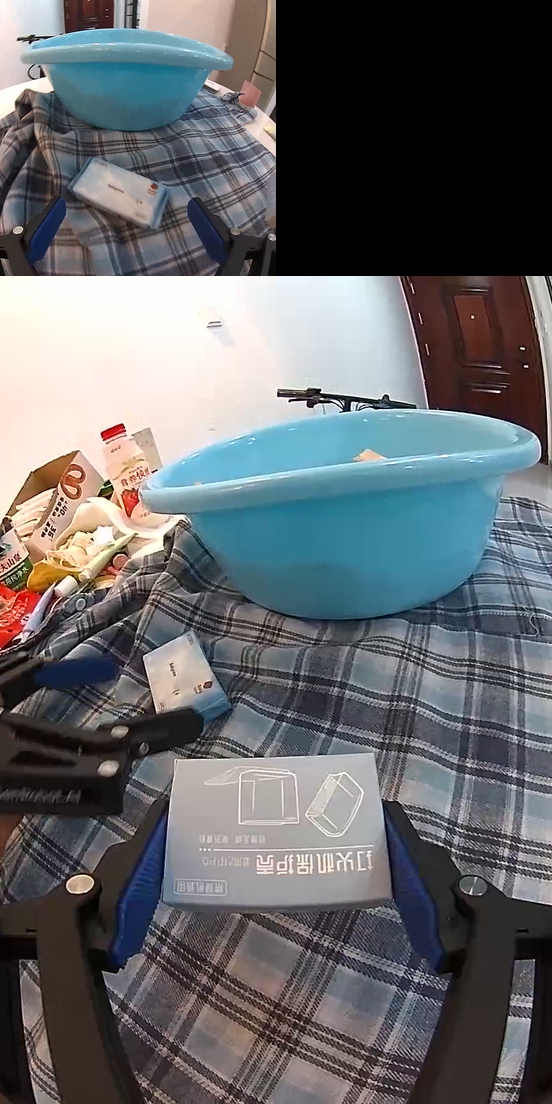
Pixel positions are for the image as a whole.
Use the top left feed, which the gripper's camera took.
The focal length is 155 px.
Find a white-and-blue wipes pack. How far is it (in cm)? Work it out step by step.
Pixel: (118, 193)
Edge pixels: (111, 214), (130, 170)
Size in the image = √((130 − 111)² + (214 − 170)²) = 48 px
Actual size ≈ 4.2 cm
Distance from the camera = focal length × actual size ÷ size in the image = 155 × 4.2 ÷ 48 = 13.6 cm
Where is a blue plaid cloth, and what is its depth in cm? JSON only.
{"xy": [202, 167], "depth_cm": 16.9}
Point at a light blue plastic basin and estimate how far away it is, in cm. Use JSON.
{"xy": [129, 87], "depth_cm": 12.7}
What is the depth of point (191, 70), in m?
0.12
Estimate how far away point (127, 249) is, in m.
0.11
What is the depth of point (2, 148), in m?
0.13
